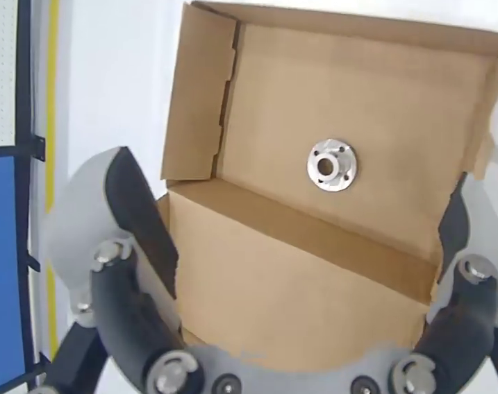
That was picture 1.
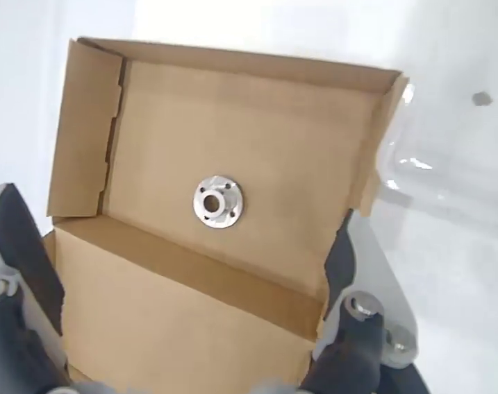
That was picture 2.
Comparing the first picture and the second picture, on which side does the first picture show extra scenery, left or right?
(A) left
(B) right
(A) left
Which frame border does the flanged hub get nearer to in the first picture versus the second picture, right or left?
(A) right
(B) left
(A) right
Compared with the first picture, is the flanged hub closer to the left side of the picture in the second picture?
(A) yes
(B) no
(A) yes
